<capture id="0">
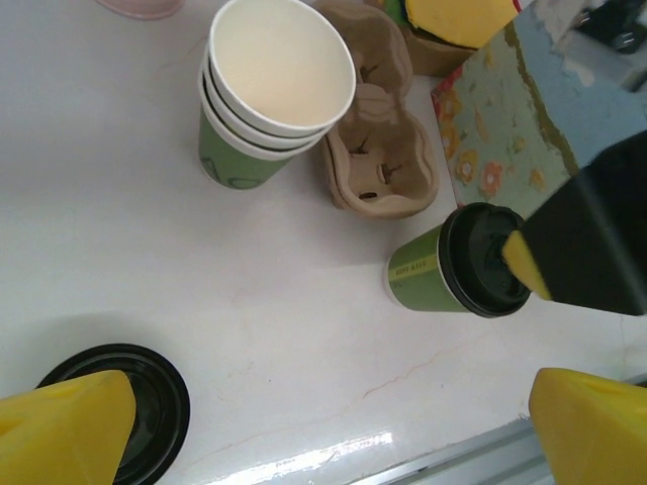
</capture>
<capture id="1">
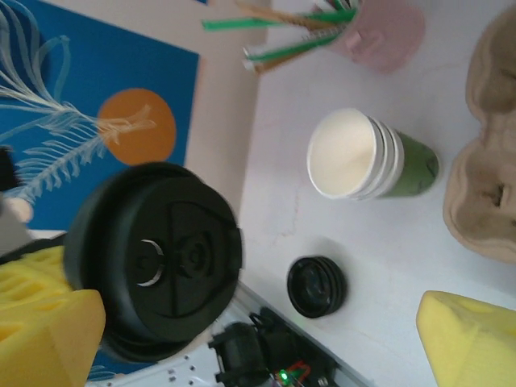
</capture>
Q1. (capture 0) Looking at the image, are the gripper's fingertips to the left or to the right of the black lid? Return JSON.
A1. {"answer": "left"}

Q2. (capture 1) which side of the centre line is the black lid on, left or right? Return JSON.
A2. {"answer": "left"}

